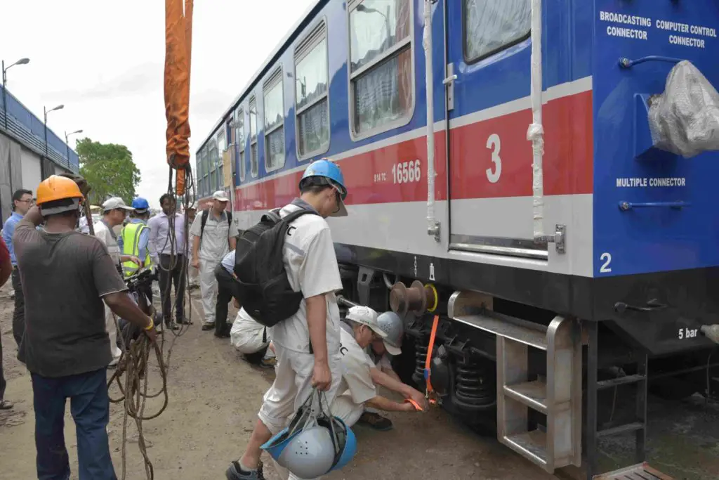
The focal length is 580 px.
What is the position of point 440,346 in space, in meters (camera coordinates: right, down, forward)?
(0.51, 0.67, 3.61)

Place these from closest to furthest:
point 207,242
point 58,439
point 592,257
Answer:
point 592,257, point 58,439, point 207,242

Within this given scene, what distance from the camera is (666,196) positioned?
8.36ft

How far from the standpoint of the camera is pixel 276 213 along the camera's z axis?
294 cm

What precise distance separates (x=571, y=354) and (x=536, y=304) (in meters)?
0.26

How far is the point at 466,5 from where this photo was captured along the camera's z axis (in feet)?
10.2

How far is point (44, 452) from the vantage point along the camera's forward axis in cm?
294

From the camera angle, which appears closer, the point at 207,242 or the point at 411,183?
the point at 411,183

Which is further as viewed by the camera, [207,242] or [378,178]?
[207,242]

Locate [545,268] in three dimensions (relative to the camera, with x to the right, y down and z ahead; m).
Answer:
(0.83, 0.12, 2.56)

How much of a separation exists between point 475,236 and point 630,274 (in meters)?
0.84

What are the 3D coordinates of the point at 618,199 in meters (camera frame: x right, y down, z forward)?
(1.09, -0.17, 2.42)

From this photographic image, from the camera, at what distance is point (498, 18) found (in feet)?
9.46

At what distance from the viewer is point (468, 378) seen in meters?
3.42

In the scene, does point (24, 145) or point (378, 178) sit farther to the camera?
point (24, 145)

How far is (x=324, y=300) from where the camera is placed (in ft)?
8.88

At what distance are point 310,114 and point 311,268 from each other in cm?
329

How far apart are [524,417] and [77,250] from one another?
236cm

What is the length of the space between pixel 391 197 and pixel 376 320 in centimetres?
86

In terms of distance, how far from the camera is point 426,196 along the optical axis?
11.6ft

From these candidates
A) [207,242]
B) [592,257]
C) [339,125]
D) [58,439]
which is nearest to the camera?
[592,257]

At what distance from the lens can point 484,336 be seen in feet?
10.7

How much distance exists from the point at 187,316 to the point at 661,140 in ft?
24.7
